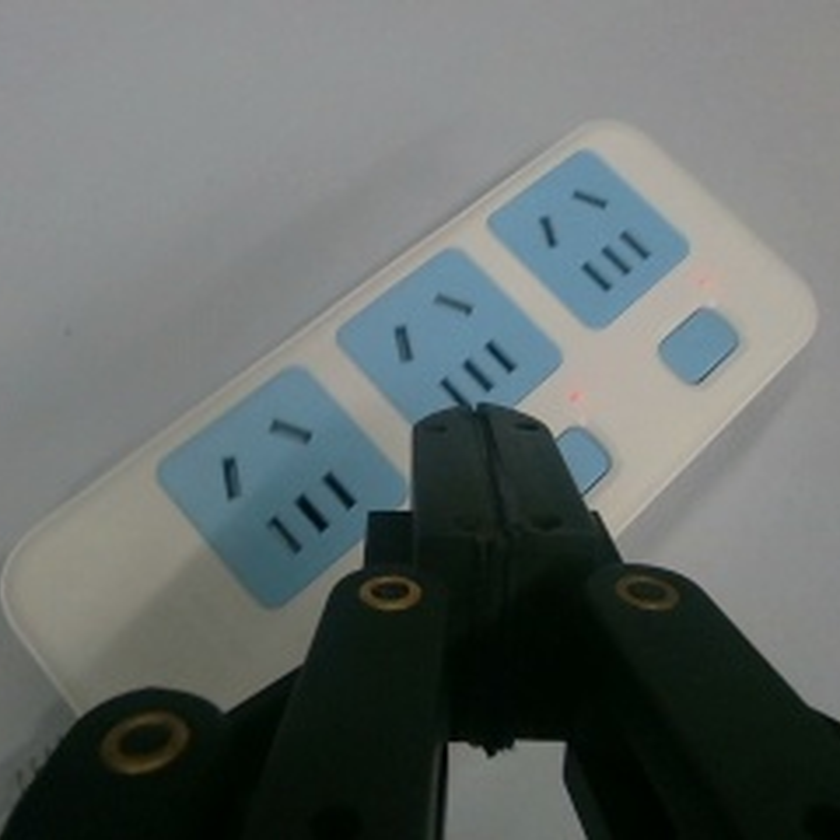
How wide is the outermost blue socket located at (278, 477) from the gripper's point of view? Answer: Around 0.033m across.
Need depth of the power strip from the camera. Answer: Estimated at 0.159m.
